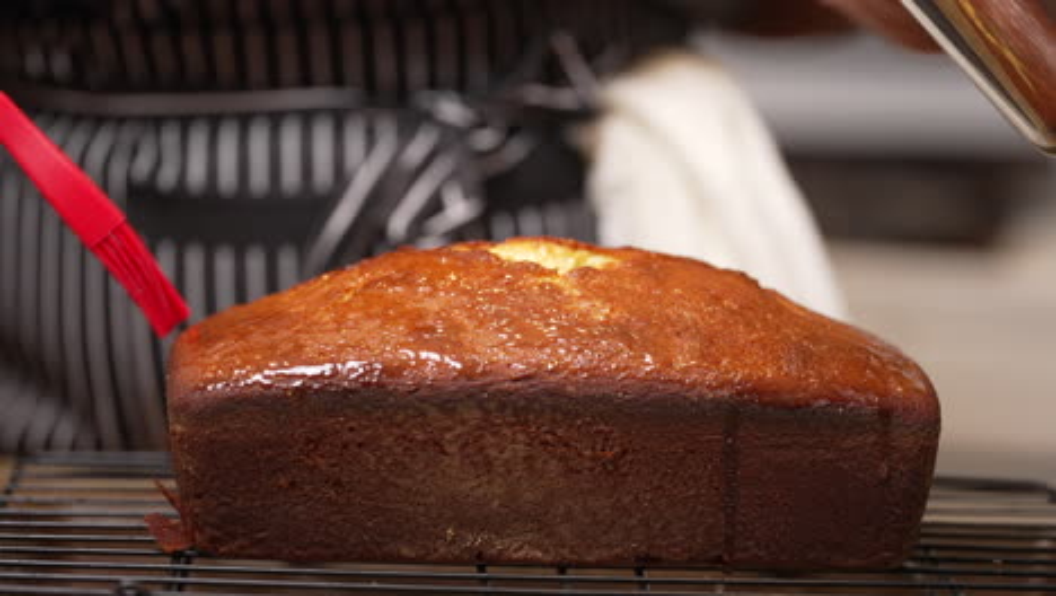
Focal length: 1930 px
the white cloth located at column 702, row 179 depth from viewpoint (centimeters) ... 77.7
camera-to-loaf cake distance (centimeters) ... 53.7
the brush bristles camera distance (centimeters) ... 56.3
range to the point at column 260, row 190 (centimeters) ... 77.7
the point at column 538, row 484 distance from lens (centimeters) ... 54.4
distance camera to the point at column 903, row 445 (centimeters) ... 54.5
